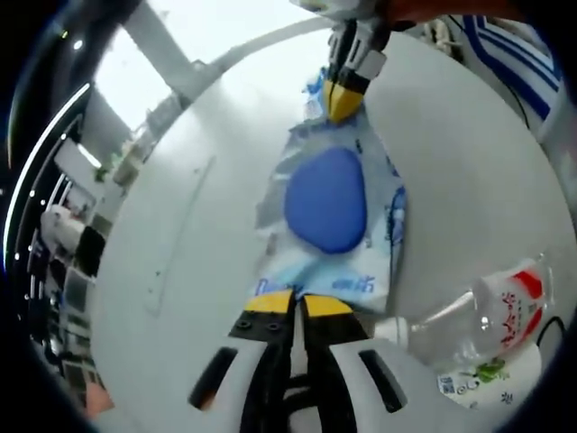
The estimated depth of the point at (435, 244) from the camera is 11.9 cm.
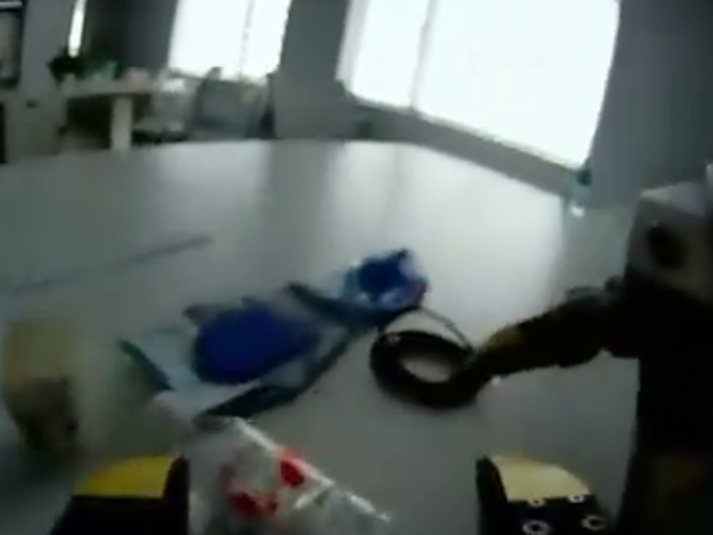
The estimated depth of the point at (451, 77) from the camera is 238.7 cm.
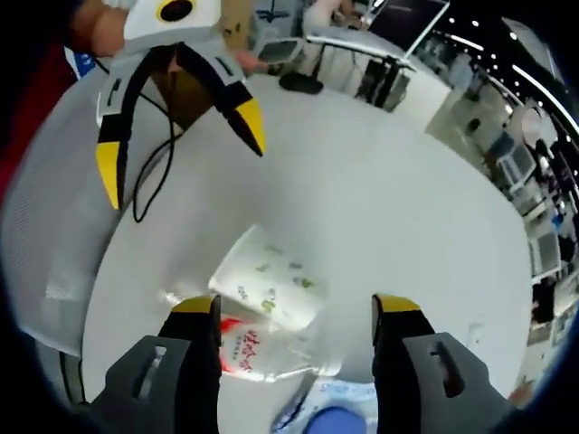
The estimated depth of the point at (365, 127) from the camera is 33.6 cm.
